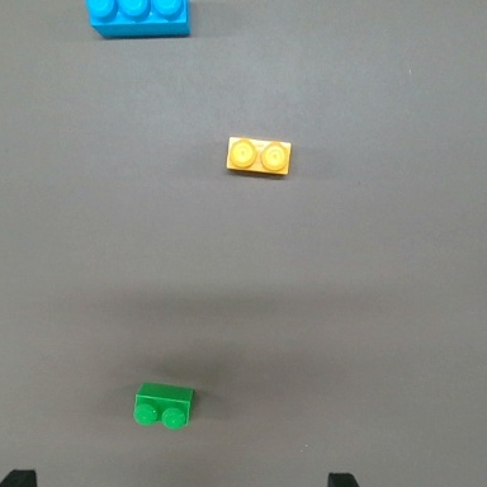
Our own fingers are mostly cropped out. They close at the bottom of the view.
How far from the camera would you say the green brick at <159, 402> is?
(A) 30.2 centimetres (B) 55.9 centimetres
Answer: (B) 55.9 centimetres
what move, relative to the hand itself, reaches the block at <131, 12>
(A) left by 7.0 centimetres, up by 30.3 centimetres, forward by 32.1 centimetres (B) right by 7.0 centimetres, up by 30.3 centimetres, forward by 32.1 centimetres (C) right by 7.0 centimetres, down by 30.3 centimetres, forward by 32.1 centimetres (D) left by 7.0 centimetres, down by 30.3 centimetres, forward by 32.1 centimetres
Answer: (A) left by 7.0 centimetres, up by 30.3 centimetres, forward by 32.1 centimetres
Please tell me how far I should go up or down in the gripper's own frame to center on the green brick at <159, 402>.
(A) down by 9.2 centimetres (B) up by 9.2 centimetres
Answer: (A) down by 9.2 centimetres
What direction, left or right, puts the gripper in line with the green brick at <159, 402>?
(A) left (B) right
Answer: (A) left
